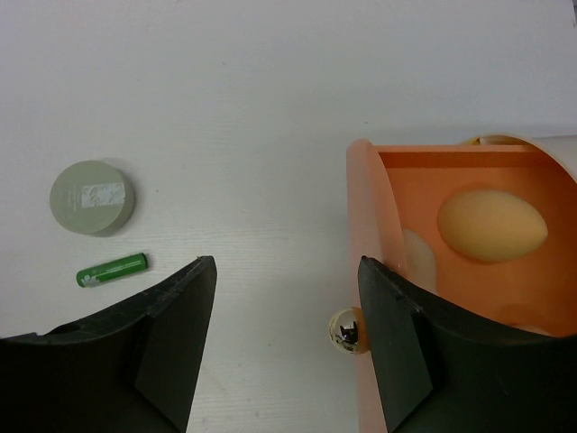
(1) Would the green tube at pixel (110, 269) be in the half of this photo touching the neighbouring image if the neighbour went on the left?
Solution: yes
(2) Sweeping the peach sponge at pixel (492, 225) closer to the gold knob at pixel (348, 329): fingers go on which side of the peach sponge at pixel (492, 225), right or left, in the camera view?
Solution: right
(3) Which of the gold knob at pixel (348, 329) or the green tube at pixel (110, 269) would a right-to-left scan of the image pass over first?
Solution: the gold knob
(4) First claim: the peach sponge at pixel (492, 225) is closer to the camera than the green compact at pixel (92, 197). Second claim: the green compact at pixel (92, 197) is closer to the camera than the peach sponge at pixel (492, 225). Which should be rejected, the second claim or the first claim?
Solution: the second claim
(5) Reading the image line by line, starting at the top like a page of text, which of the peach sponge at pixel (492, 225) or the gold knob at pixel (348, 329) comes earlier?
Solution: the peach sponge
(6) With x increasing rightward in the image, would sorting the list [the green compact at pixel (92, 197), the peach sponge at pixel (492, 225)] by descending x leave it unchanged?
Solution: no
